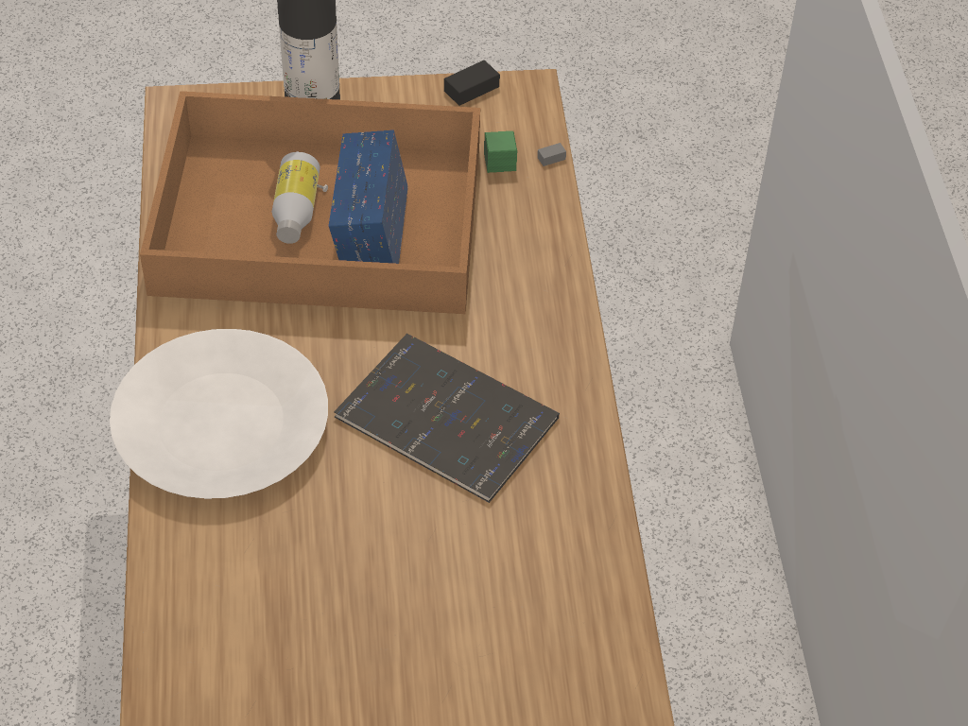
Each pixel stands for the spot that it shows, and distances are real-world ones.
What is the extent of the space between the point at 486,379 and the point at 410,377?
0.091 metres

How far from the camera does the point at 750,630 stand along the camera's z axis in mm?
2727

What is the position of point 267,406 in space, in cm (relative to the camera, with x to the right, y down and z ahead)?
(-25.8, 5.1, 216.1)

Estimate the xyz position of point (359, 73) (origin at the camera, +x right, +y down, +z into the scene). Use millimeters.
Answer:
(-241, -562, 3519)

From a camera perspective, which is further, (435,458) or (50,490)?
(50,490)

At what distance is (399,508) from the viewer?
2.075 meters

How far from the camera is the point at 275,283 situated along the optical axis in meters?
2.244

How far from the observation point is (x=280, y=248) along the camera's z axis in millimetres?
2330

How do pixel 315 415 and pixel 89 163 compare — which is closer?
pixel 315 415

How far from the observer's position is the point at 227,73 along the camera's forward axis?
351.0 centimetres

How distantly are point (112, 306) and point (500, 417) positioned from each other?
1178 millimetres

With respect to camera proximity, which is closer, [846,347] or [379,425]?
[379,425]

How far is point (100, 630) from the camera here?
8.857 feet

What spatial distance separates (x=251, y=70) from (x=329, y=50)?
1.153 meters

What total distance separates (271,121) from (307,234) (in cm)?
18.8

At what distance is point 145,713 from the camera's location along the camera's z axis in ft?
6.226

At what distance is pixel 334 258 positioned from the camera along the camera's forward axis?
7.612 feet
